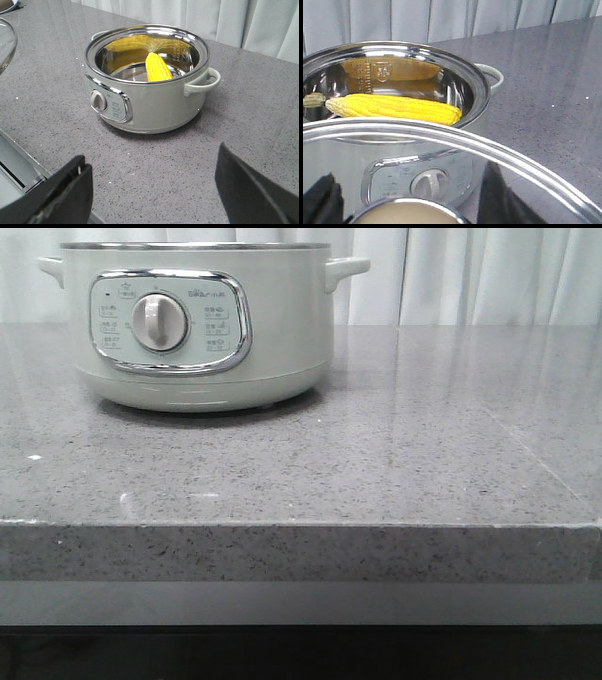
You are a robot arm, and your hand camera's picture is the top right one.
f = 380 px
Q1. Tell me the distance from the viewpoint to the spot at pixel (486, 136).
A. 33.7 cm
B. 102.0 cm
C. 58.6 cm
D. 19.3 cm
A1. C

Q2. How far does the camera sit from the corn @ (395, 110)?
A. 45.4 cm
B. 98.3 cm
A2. A

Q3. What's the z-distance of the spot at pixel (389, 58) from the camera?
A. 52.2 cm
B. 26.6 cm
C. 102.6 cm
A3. A

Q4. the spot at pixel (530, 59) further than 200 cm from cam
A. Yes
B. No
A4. B

